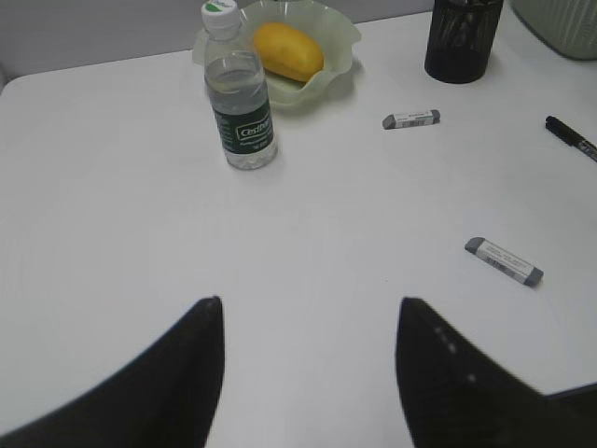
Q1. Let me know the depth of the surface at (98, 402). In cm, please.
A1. I'd estimate 7.2 cm.

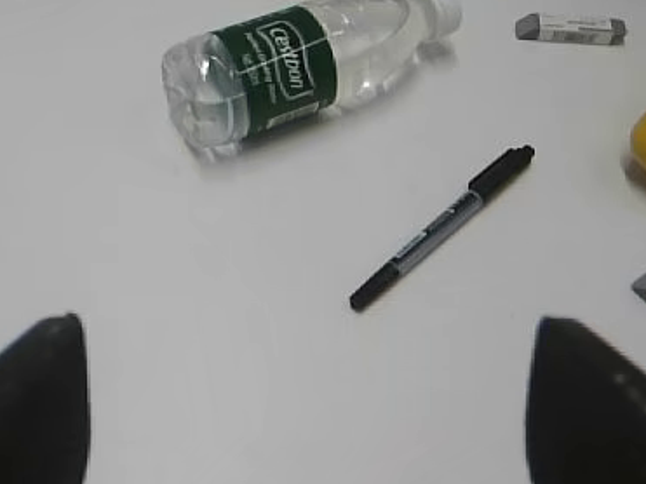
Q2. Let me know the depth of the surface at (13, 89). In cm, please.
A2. I'd estimate 47.3 cm.

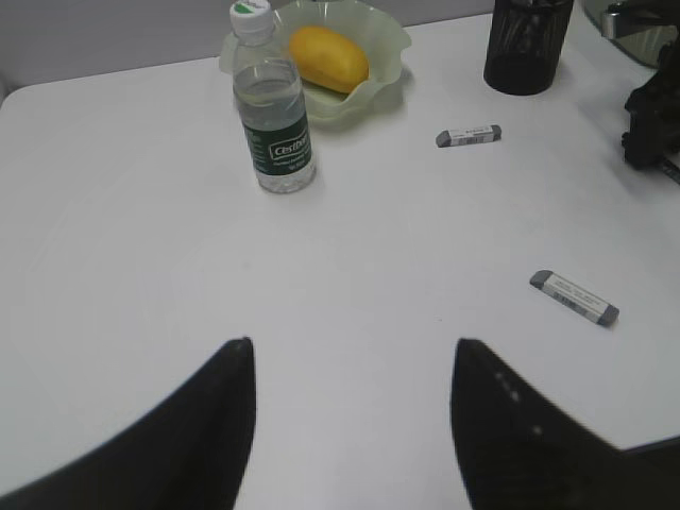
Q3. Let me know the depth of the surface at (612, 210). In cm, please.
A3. I'd estimate 46.9 cm.

